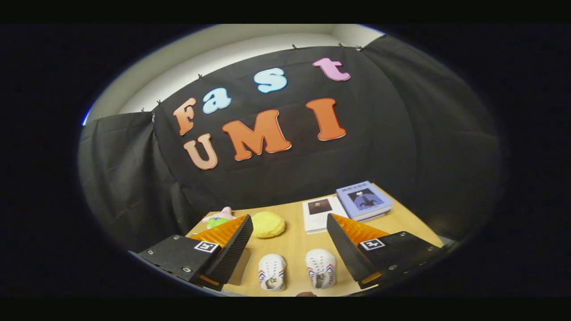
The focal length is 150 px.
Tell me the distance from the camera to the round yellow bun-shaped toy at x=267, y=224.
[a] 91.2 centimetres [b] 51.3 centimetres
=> b
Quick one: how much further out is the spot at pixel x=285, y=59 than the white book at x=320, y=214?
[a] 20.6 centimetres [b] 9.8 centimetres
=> b
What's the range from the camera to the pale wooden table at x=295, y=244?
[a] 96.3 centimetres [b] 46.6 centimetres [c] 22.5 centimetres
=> b
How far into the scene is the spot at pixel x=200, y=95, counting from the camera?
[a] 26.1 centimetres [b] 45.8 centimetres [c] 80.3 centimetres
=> c
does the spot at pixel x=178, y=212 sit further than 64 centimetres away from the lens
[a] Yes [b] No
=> a
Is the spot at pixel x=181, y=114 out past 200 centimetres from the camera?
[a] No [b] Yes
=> a
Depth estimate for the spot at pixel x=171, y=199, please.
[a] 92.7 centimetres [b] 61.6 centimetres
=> a
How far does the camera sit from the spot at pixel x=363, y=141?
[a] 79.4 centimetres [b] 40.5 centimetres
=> a
